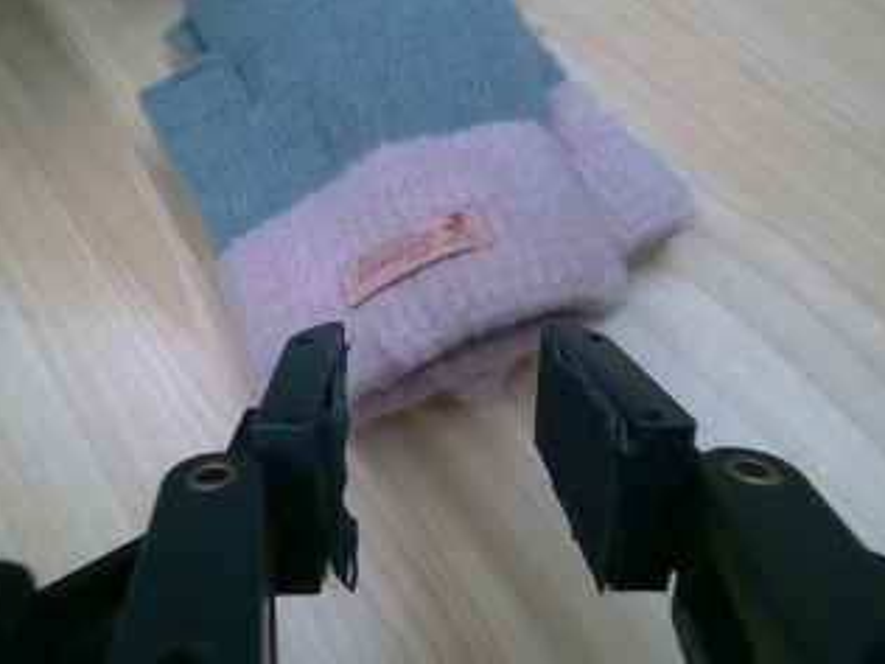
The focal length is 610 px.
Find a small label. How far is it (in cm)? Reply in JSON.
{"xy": [455, 233], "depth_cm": 12.6}
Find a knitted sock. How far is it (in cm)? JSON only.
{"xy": [354, 116], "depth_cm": 14.9}
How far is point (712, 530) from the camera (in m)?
0.065
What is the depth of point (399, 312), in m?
0.124
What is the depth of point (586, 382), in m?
0.082
